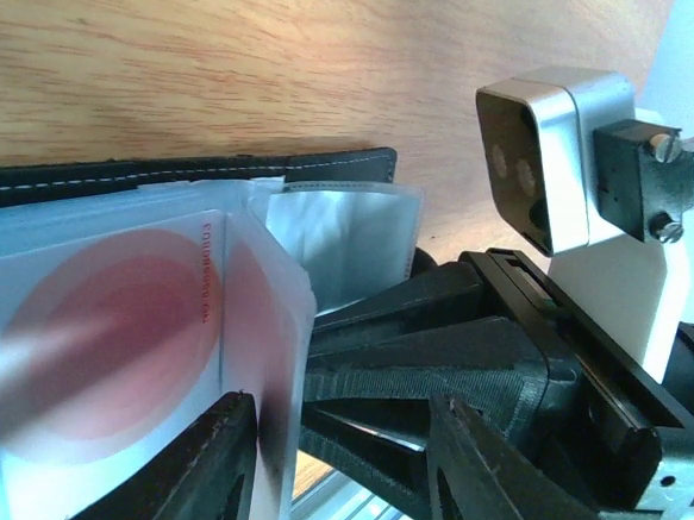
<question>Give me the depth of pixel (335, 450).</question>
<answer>Roughly 5.2 in</answer>
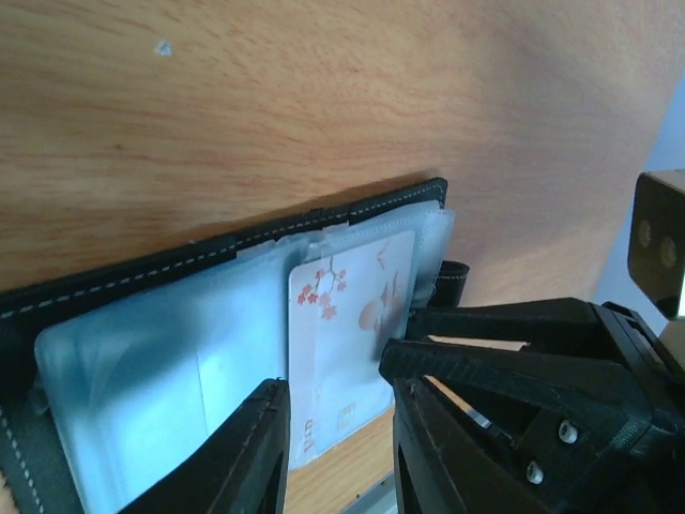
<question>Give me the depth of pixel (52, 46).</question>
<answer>Roughly 2.8 in</answer>
